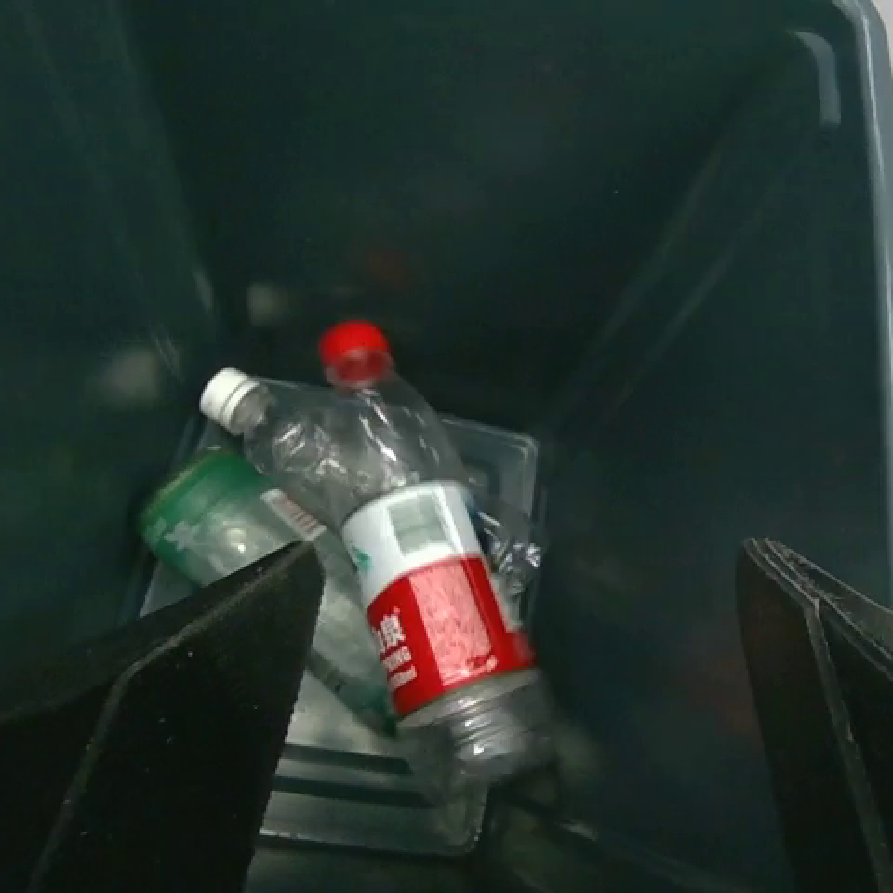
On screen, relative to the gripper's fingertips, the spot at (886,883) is lower.
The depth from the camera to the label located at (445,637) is 35.1 cm.
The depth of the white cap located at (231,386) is 44.6 cm.
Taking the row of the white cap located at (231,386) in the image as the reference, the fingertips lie below it.
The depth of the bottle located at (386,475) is 38.6 cm.
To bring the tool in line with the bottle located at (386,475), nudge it left.
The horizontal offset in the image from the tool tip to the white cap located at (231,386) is 17.6 cm left.
